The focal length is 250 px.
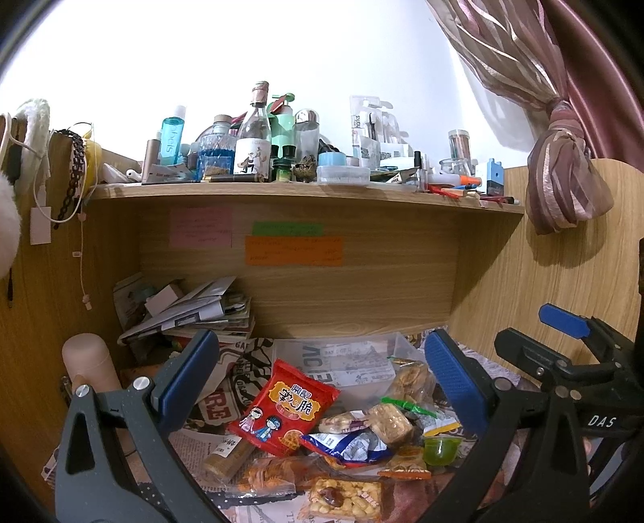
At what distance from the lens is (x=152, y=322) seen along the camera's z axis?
330 mm

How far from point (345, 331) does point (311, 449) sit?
35.5cm

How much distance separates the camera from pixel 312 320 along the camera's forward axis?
21.60 inches

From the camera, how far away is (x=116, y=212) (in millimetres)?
346

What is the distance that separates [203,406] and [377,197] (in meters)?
0.412

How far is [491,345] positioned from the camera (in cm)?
43.7

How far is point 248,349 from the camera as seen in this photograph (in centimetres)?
41.8

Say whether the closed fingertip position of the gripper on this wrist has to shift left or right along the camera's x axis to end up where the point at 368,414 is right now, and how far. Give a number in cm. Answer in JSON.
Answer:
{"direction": "right", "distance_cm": 5.3}

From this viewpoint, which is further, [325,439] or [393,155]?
[393,155]

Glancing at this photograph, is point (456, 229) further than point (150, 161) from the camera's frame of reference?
Yes

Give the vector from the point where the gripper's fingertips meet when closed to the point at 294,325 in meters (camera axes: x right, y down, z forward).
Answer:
(-0.062, 0.112, 0.414)

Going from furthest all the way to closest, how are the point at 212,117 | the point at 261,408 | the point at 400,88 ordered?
the point at 400,88 > the point at 212,117 > the point at 261,408

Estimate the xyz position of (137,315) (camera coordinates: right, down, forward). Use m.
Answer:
(-0.380, 0.114, 0.397)

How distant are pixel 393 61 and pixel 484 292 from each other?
639 millimetres

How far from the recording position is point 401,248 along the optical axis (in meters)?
0.556

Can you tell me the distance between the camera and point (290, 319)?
1.771 feet

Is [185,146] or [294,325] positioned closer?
[185,146]

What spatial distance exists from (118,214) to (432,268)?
71.8 cm

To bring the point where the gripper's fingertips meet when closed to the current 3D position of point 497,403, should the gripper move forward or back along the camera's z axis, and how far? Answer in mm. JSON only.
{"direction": "back", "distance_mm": 77}

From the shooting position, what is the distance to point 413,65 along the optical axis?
1.639 ft

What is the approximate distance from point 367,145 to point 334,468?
0.522m

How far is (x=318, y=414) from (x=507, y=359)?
0.773ft

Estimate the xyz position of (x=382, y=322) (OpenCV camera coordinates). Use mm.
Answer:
(147, 152, 580)

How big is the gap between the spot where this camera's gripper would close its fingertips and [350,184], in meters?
0.199

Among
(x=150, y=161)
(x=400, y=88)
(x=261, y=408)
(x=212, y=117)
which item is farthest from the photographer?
(x=400, y=88)

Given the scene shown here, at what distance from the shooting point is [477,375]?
0.067m

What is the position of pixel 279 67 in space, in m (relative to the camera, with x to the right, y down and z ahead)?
(-0.102, -0.465, 0.457)
